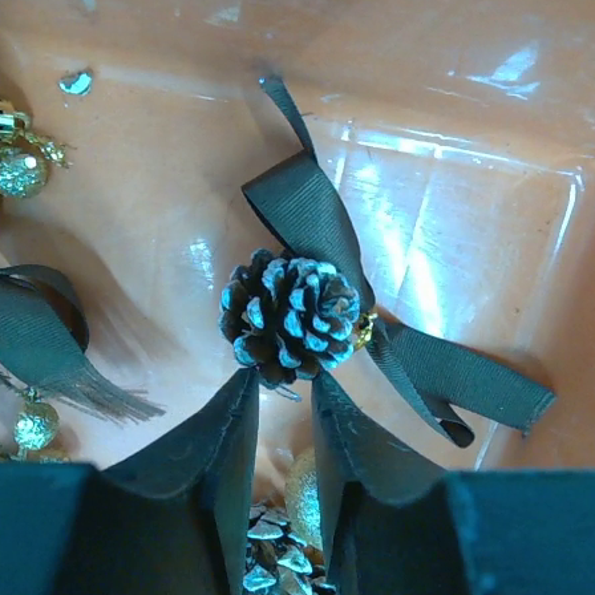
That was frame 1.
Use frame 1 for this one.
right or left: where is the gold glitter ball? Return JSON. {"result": "left"}
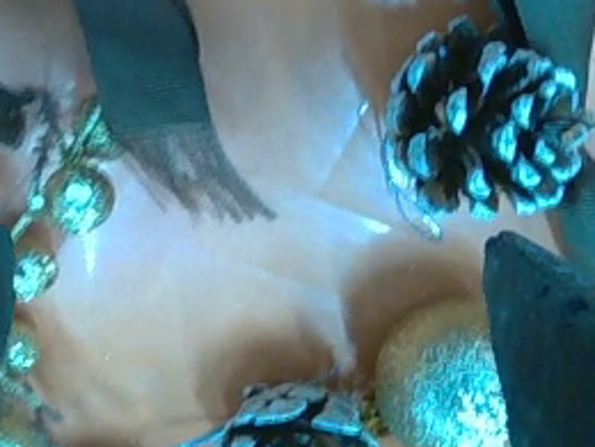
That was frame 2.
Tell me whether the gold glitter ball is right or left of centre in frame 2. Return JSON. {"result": "right"}
